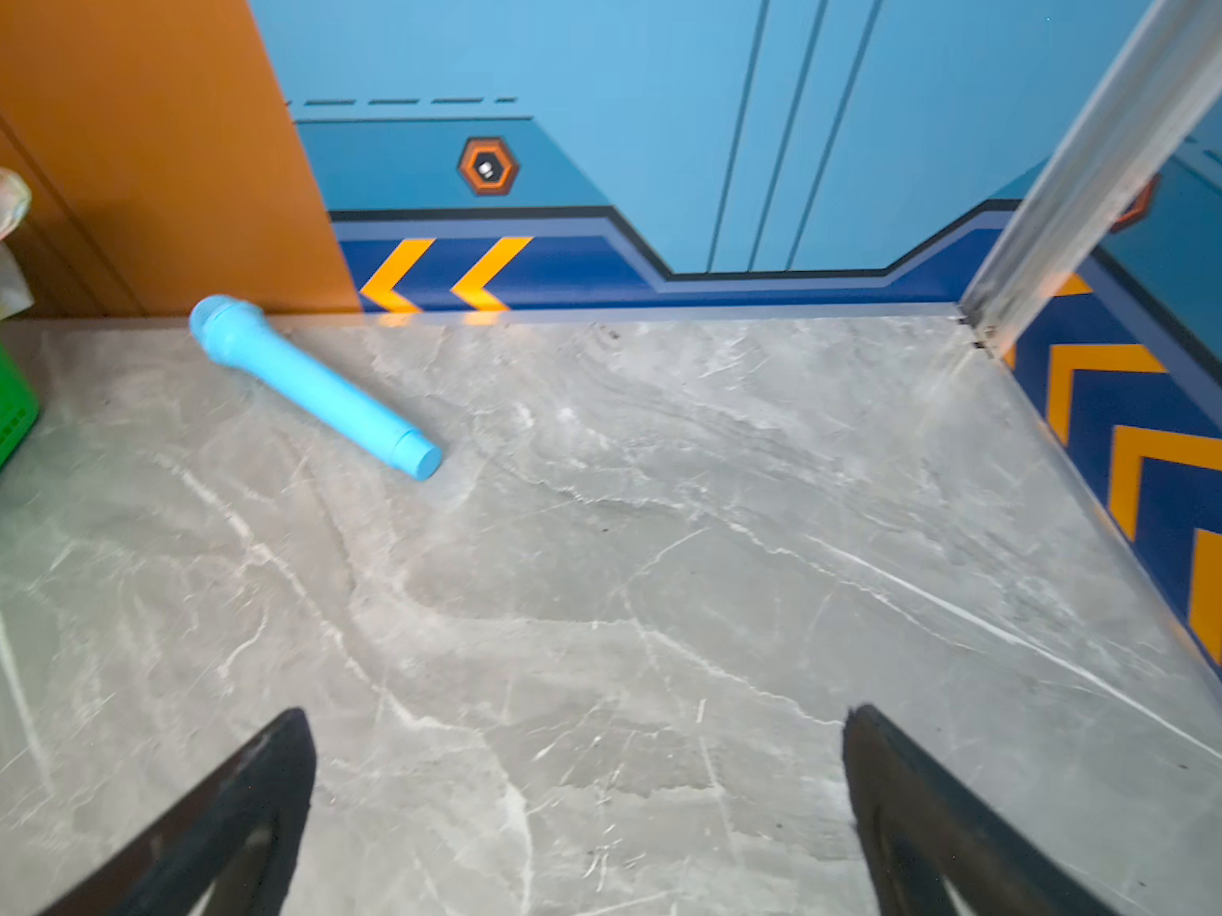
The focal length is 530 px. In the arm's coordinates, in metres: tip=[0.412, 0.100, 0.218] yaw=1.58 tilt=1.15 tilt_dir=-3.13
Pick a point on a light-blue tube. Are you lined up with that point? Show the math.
Light-blue tube: at (228, 325)
Spot straight below the gripper: (579, 832)
Gap right in the image: about -0.256 m
Gap up in the image: about 0.291 m
Image right, in the arm's axes = (cos(yaw), sin(yaw)) = (cos(1.58), sin(1.58)) = (-0.009, 1.000)
Image up, in the arm's axes = (-sin(yaw), cos(yaw)) = (-1.000, -0.009)
Move = gap right * image right + gap up * image up = -0.256 * (-0.009, 1.000) + 0.291 * (-1.000, -0.009) = (-0.289, -0.259) m
Goal = tip + move = (0.412, 0.100) + (-0.289, -0.259) = (0.123, -0.159) m
Distance to move = sqrt((-0.289)^2 + (-0.259)^2) = 0.388 m
Lined up (within 0.02 m)? 0.388 >= 0.02, so no
